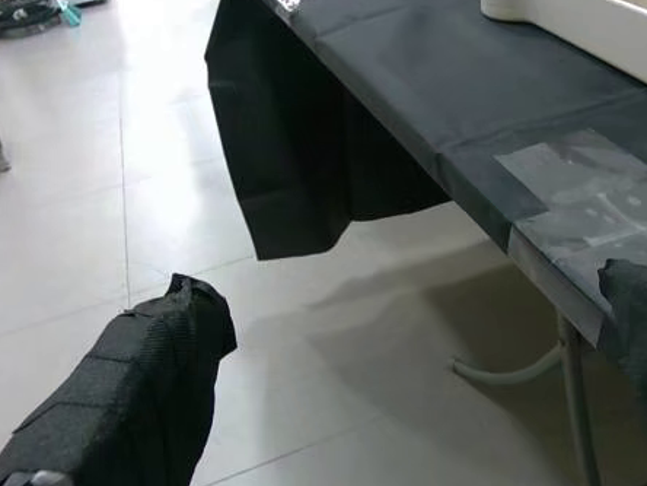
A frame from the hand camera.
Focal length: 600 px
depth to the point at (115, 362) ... 7.8 cm
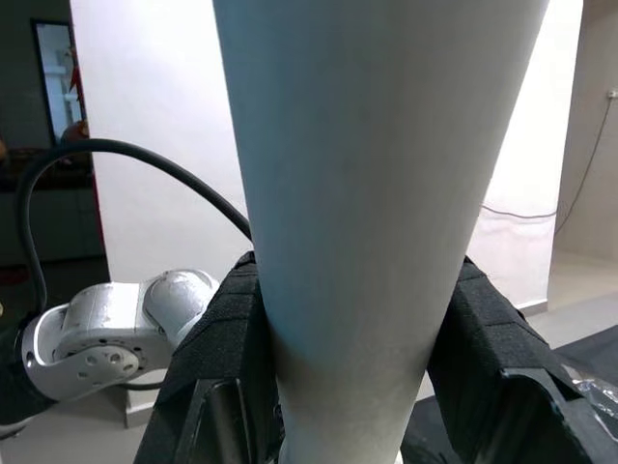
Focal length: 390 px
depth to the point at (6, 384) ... 26.1 cm
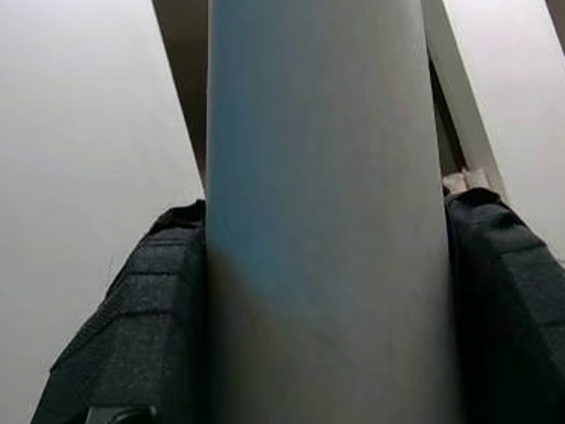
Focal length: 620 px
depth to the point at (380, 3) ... 8.5 cm
